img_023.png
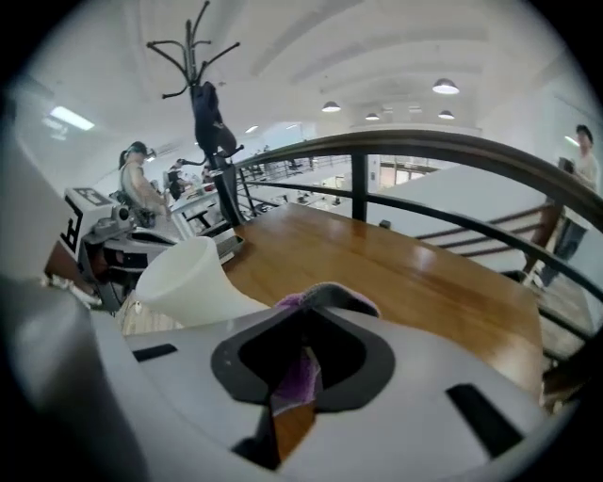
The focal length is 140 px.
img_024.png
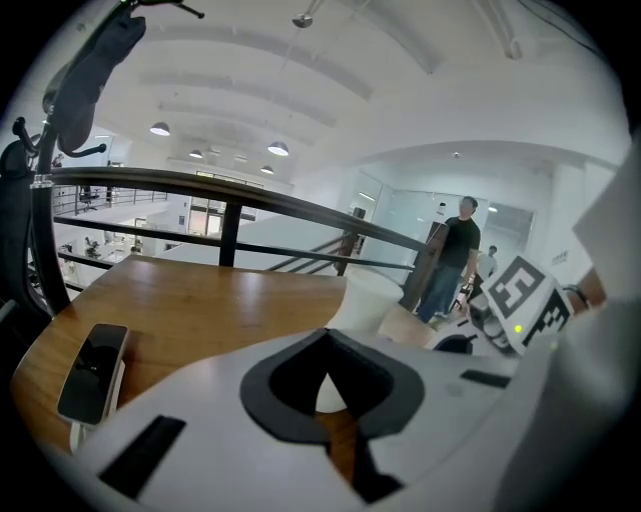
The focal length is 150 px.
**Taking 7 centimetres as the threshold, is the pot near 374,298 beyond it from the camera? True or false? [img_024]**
True

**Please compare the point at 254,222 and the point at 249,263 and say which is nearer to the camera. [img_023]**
The point at 249,263

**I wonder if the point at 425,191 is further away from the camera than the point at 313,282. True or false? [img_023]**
True

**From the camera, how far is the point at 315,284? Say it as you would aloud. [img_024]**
Fifty-six centimetres

